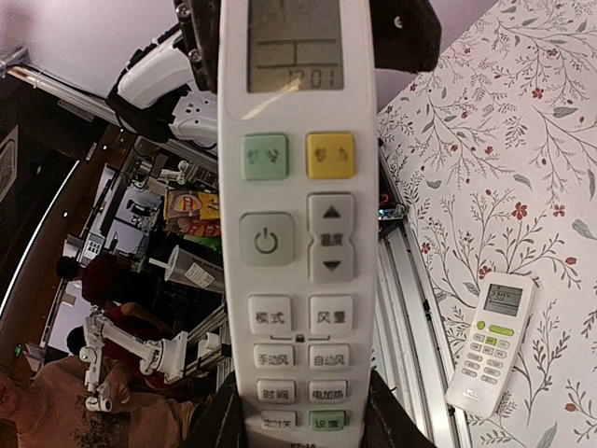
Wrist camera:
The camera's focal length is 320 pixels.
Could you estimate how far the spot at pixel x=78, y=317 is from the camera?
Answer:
2.553 m
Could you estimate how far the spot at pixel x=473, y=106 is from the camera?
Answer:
0.388 m
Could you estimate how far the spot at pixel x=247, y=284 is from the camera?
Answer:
0.071 m
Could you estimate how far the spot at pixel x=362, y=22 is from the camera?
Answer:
0.063 m
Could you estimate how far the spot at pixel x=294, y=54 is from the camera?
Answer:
0.064 m
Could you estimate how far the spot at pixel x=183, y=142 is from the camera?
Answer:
0.663 m
